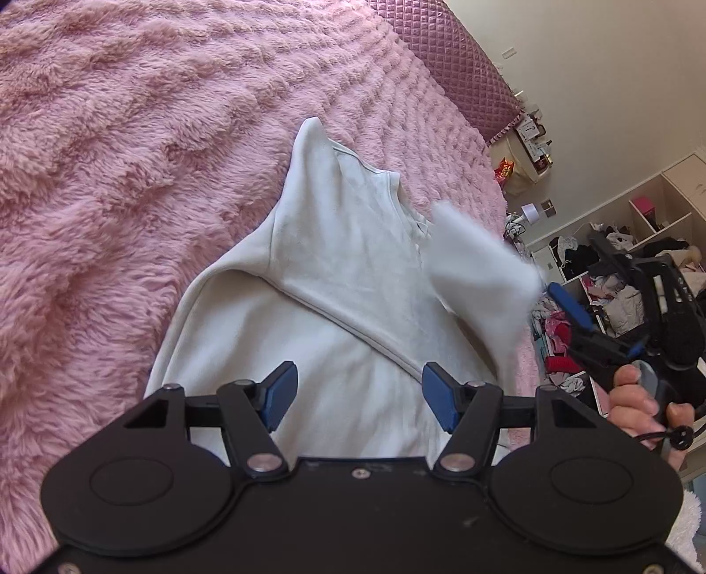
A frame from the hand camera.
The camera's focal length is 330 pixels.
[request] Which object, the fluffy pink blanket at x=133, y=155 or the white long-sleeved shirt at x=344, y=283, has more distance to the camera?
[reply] the white long-sleeved shirt
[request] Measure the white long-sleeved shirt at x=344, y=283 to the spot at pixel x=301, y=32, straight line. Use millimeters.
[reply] 648 mm
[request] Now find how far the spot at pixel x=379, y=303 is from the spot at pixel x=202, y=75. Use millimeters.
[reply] 286 mm
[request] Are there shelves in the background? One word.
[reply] Yes
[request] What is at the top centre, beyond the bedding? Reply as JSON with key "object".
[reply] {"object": "quilted headboard"}
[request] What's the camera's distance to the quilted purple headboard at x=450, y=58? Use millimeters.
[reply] 1410 mm
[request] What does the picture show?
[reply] A gripper's view of a white garment being handled on a bed with a fluffy pink cover, with a second hand-held gripper at the right and cluttered shelves behind.
